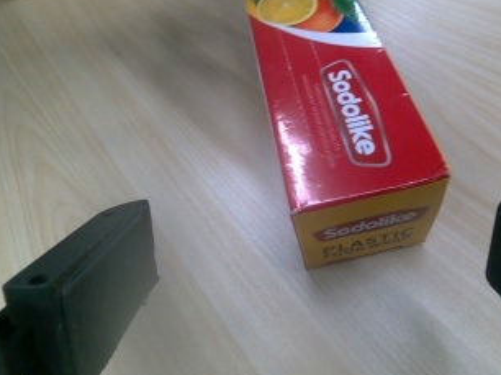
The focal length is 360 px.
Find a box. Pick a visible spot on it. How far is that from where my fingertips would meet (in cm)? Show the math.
Where the fingertips would meet: at (315, 210), depth: about 11.2 cm
Box: at (365, 172), depth: about 11.1 cm
Ahead = object depth - fingertip depth = 11.1 - 11.2 = -0.1 cm
Right of the fingertips: about 1.6 cm
Down from the fingertips: about -1.2 cm
Distance = sqrt(ahead^2 + right^2 + down^2) = sqrt((-0.1)^2 + 1.6^2 + (-1.2)^2) = 2.0 cm
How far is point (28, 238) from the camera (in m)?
0.180
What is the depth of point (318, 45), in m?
0.146
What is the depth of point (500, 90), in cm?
18.8
